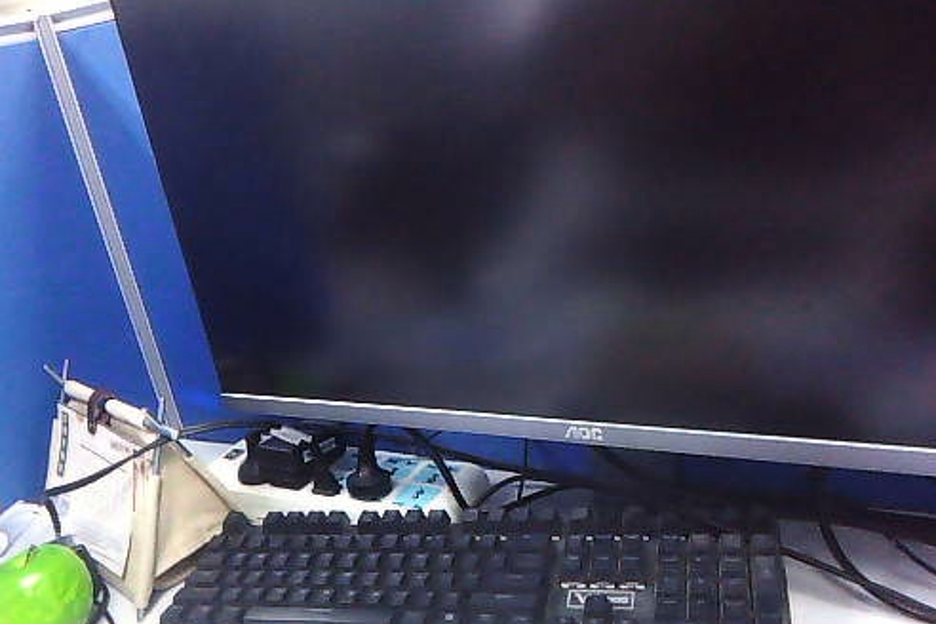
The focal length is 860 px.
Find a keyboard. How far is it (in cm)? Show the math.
Location: (615, 594)
Edge pixels: (192, 572), (787, 603)
Apparent span = √((787 − 192)² + (603 − 572)²) = 596 px
Real span ≈ 42.3 cm
Depth = focal length × real span / apparent span = 860 × 42.3 / 596 = 61.0 cm
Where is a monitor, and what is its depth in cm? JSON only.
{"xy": [623, 196], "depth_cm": 46.6}
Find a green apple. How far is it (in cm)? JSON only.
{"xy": [35, 596], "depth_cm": 63.7}
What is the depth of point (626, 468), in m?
0.660
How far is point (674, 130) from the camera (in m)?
0.437
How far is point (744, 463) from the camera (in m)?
0.653
